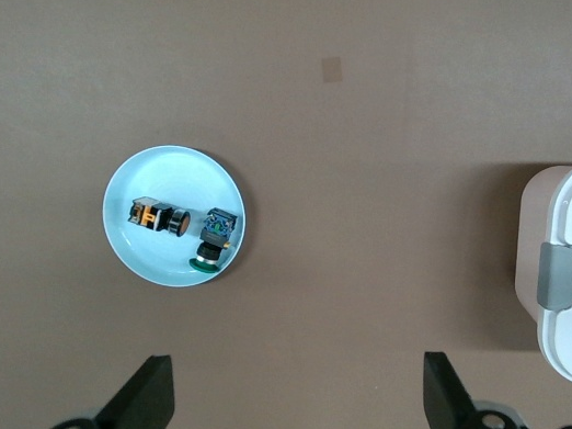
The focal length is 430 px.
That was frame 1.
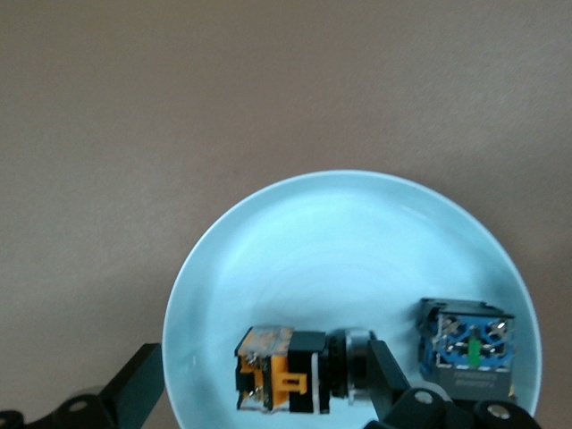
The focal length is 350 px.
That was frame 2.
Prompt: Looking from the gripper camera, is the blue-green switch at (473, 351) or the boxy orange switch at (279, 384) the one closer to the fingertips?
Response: the boxy orange switch

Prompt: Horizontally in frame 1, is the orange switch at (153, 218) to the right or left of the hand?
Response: left

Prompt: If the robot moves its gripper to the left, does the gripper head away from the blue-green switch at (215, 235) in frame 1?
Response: no

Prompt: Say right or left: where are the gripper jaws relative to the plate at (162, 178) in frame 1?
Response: right

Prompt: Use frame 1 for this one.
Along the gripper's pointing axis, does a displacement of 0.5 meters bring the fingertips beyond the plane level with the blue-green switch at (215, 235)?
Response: yes

